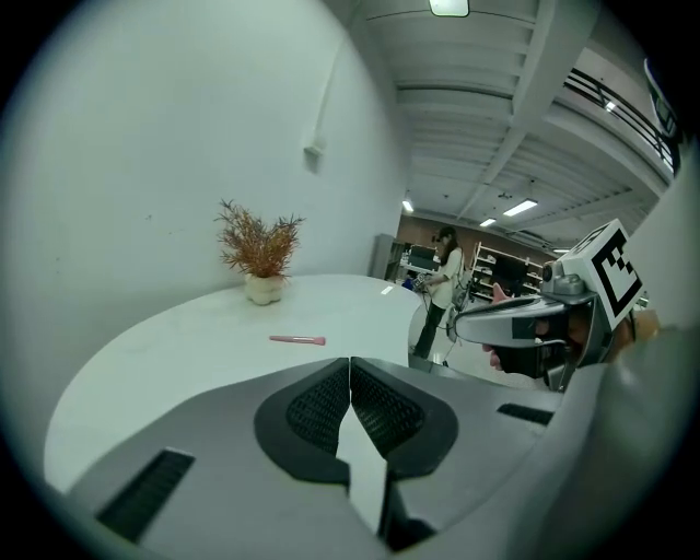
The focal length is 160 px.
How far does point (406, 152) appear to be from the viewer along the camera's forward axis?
178.5 cm

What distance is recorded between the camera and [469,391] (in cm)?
5.0

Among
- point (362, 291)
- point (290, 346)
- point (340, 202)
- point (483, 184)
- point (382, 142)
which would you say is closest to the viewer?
point (290, 346)

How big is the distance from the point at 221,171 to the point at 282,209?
26.2 cm

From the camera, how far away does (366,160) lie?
3.353ft

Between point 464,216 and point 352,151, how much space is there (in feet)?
17.412

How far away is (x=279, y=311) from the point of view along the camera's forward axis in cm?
42.4

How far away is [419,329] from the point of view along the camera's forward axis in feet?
8.351

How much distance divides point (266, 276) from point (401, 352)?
1.279ft

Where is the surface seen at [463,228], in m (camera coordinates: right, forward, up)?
(3.841, 4.714, 1.596)

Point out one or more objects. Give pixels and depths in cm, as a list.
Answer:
- pale pot [265,288]: 41.8 cm

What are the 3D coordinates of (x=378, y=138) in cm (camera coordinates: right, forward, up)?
(25.2, 107.4, 109.2)

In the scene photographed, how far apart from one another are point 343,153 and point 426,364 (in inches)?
69.92

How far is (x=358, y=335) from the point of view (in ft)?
1.285

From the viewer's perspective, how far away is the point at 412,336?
7.611 ft

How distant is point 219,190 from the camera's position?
36.6 cm

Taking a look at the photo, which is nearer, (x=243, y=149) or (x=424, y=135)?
(x=243, y=149)

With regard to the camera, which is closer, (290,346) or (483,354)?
(290,346)
